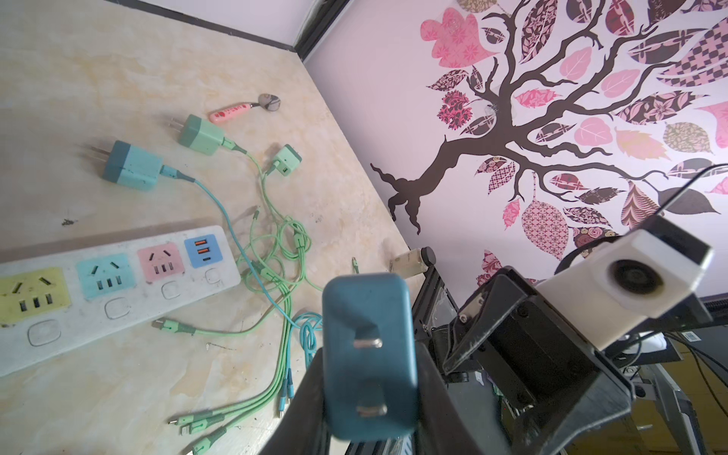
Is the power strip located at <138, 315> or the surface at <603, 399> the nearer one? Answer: surface at <603, 399>
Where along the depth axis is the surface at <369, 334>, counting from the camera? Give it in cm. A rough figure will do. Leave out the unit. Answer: 7
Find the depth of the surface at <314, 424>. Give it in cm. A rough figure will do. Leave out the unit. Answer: 6
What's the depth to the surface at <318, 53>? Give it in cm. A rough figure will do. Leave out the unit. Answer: 79
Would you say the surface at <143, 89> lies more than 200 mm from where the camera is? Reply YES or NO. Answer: YES
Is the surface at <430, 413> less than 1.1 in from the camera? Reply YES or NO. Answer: NO
